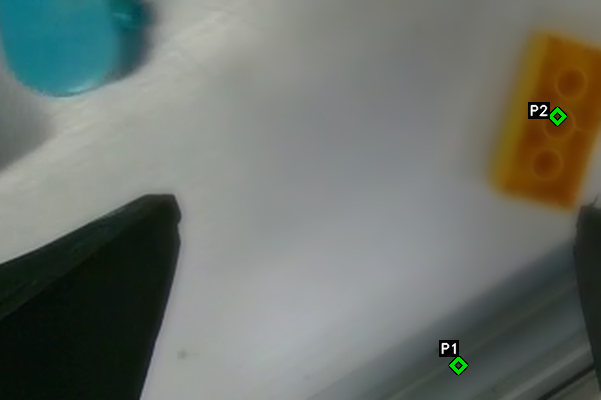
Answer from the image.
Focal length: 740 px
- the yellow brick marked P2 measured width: 0.04m
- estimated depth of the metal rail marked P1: 0.32m
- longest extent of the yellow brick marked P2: 0.06m
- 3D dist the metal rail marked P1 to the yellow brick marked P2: 0.12m
